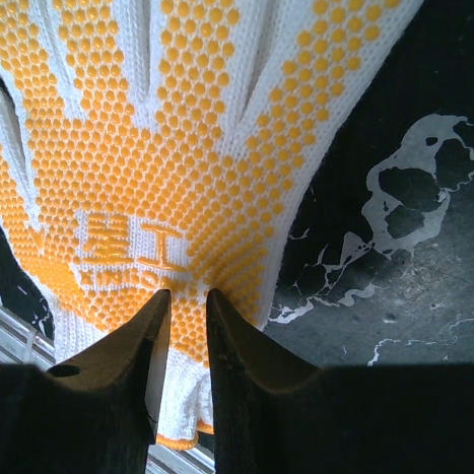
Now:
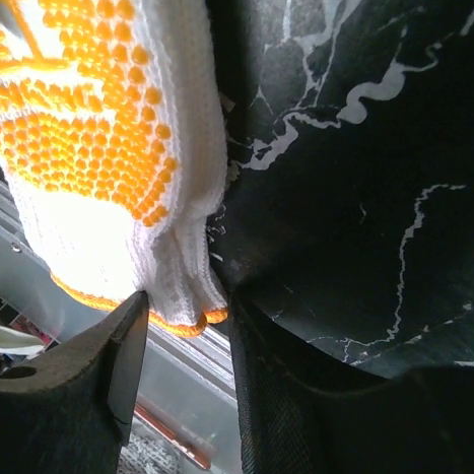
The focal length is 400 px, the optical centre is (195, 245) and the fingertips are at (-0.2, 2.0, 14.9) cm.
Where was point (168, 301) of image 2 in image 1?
[182, 419]
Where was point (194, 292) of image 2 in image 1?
[199, 415]
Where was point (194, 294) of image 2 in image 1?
[198, 416]
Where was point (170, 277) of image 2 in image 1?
[191, 401]
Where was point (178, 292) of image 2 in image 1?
[190, 412]
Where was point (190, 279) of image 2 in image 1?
[199, 407]
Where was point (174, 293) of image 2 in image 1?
[188, 413]
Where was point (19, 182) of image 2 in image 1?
[88, 326]
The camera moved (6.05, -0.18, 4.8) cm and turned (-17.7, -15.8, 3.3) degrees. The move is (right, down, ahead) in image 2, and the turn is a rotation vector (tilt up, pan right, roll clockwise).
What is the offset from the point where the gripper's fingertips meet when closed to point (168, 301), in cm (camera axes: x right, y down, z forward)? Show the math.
In image 1: (182, 419)
Lens distortion: small
Corrected for the turn = (182, 419) rotated by (17.7, 15.8, -3.3) degrees = (298, 285)
Disparity in x = 298 - 168 = 130 px
Pixels from centre = 298 - 195 = 103 px
Depth = (focal length * move right - pixels from centre * move ahead) / disparity = (400 * 6.05 - 103 * 4.8) / 130 = (2420 - 494.4) / 130 = 1925.6 / 130 = 14.8 cm
Right of the camera = (x - centre x) * depth / focal length = (168 - 195) * 14.8 / 400 = -1.0 cm
Down from the camera = (y - centre y) * depth / focal length = (301 - 245) * 14.8 / 400 = 2.1 cm
Offset = (right, down, depth) - fingertips = (-1.0, 2.1, 14.8) - (-0.2, 2.0, 14.9) = (-0.8, 0.1, -0.1) cm
Between the fingers? yes
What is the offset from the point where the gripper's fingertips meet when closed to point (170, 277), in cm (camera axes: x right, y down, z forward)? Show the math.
In image 1: (191, 401)
Lens distortion: small
Corrected for the turn = (191, 401) rotated by (17.7, 15.8, -3.3) degrees = (306, 270)
Disparity in x = 306 - 170 = 136 px
Pixels from centre = 306 - 195 = 111 px
Depth = (focal length * move right - pixels from centre * move ahead) / disparity = (400 * 6.05 - 111 * 4.8) / 136 = (2420 - 532.8) / 136 = 1887.2 / 136 = 13.9 cm
Right of the camera = (x - centre x) * depth / focal length = (170 - 195) * 13.9 / 400 = -0.9 cm
Down from the camera = (y - centre y) * depth / focal length = (277 - 245) * 13.9 / 400 = 1.1 cm
Offset = (right, down, depth) - fingertips = (-0.9, 1.1, 13.9) - (-0.2, 2.0, 14.9) = (-0.7, -0.9, -1.0) cm
Between the fingers? maybe
